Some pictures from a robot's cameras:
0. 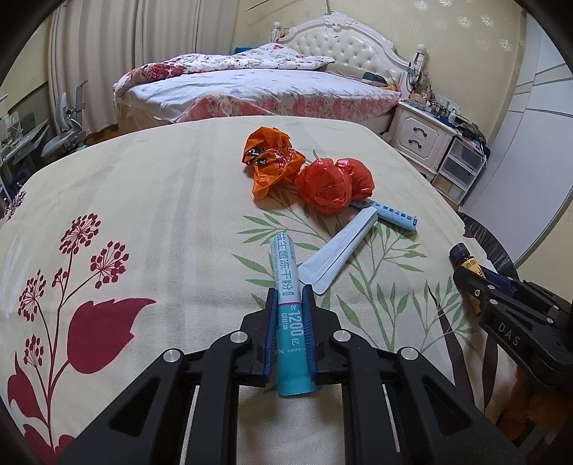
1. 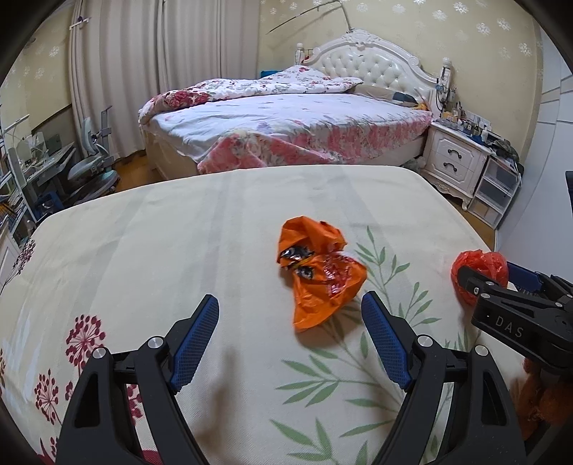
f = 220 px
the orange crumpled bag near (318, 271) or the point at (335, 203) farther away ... the point at (335, 203)
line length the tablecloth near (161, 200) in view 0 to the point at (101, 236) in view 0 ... 69 millimetres
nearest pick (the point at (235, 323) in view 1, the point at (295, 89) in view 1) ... the point at (235, 323) in view 1
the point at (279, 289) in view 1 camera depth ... 163 millimetres
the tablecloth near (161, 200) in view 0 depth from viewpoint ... 179 millimetres
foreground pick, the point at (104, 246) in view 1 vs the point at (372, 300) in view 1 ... the point at (372, 300) in view 1
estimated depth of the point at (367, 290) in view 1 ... 161 millimetres
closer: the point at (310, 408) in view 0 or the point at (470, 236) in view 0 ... the point at (310, 408) in view 0
